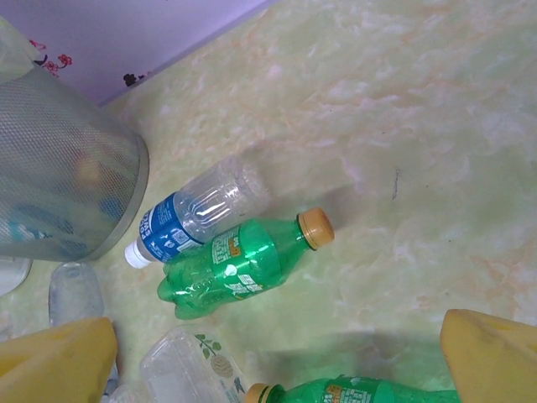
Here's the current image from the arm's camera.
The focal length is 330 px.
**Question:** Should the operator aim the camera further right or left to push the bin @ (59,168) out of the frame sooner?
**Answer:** right

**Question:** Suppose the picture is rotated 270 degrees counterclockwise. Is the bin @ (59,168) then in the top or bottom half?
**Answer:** top

